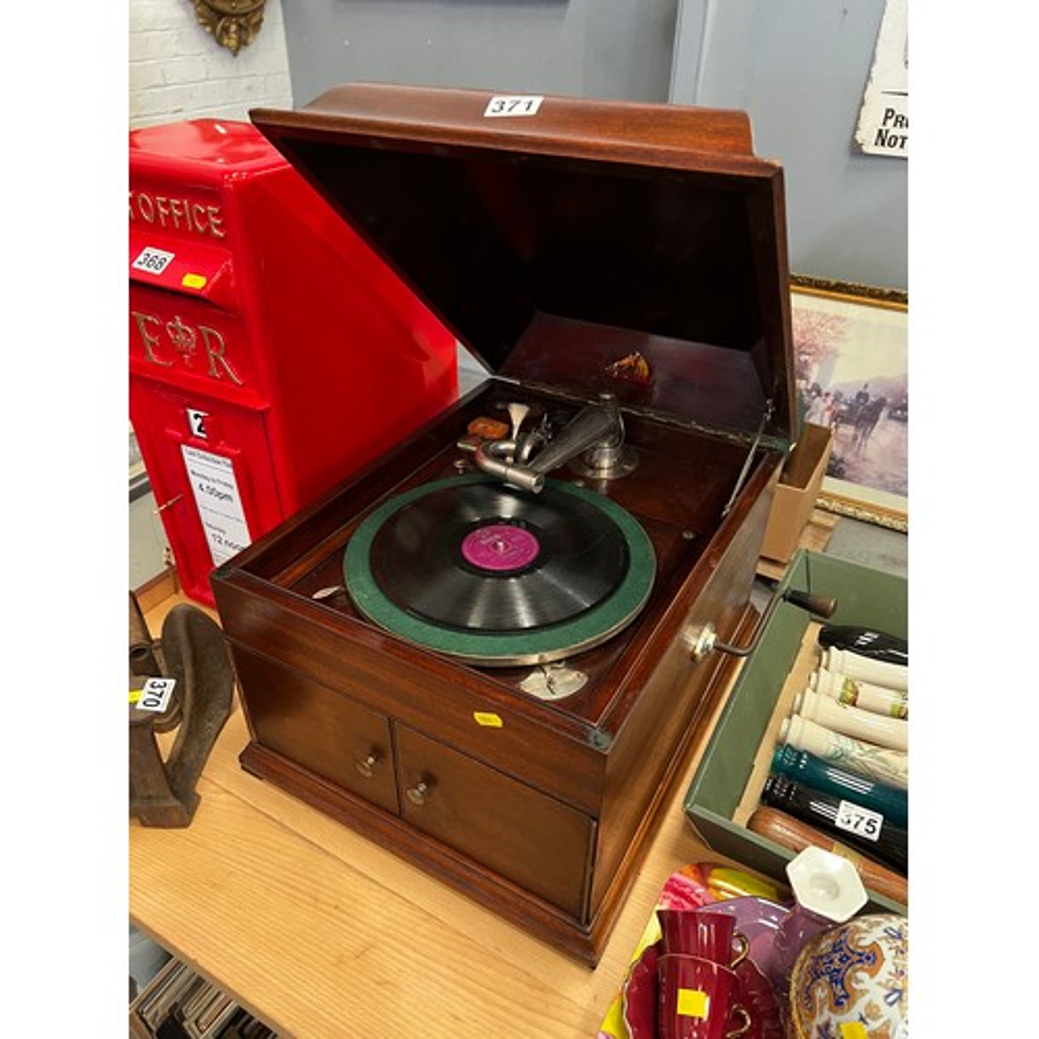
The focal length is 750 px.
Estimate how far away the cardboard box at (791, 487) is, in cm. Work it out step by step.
Edges: (818, 424), (773, 568)
Physical size ≈ 29.3 cm
Size in the image = √((818 − 773)² + (568 − 424)²) = 151 px
Depth = focal length × physical size ÷ size in the image = 750 × 29.3 ÷ 151 = 145.5 cm
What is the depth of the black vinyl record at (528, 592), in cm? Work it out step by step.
Edges: (369, 554), (630, 554)
Physical size ≈ 34.7 cm
Size in the image = 630 − 369 = 261 px
Depth = focal length × physical size ÷ size in the image = 750 × 34.7 ÷ 261 = 99.7 cm
